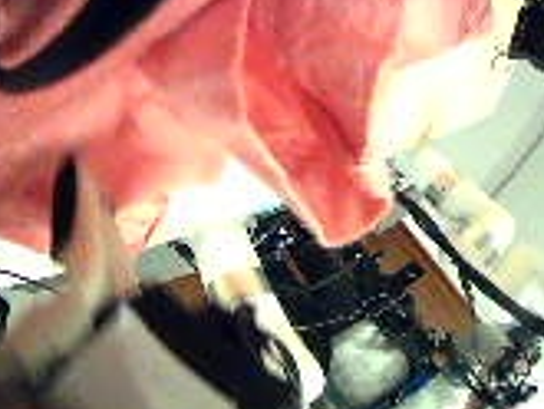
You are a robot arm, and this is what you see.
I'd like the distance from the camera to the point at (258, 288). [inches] approximately 14 inches
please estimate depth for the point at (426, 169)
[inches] approximately 18 inches
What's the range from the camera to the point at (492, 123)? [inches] approximately 34 inches
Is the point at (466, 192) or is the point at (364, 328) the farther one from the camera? the point at (364, 328)
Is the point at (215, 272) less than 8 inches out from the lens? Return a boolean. false
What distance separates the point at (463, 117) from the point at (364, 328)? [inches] approximately 29 inches
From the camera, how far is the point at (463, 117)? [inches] approximately 19 inches
